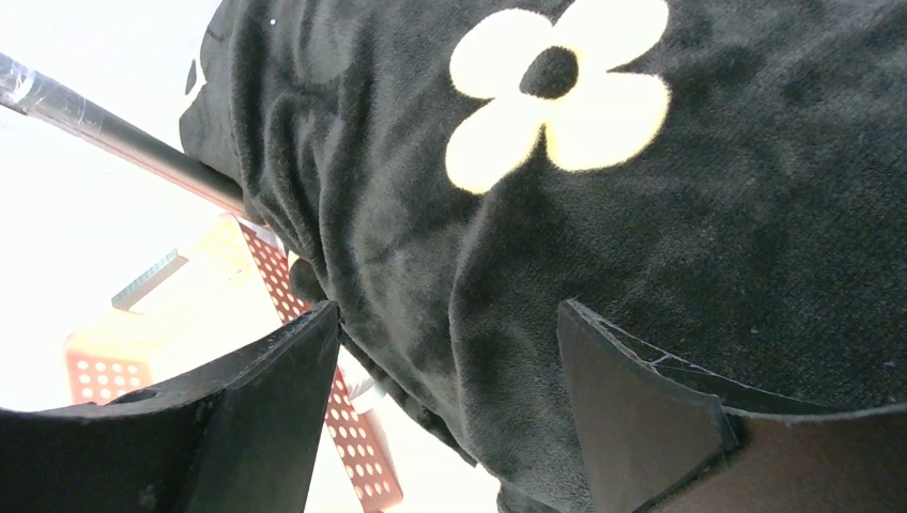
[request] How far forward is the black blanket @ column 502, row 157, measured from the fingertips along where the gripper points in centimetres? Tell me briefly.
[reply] Approx. 7.2 centimeters.
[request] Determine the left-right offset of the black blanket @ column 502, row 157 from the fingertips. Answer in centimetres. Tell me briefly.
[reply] Approximately 2.3 centimeters to the right.
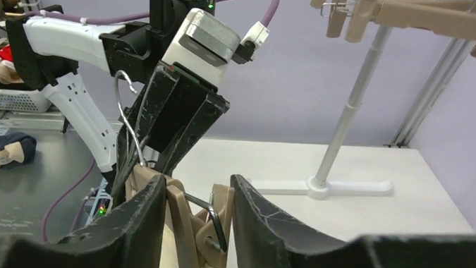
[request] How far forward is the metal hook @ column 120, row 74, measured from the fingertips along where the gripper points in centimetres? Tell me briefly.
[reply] Approx. 24.6 centimeters.
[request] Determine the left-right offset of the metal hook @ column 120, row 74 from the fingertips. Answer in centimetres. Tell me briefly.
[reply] Approximately 10.5 centimeters to the left.
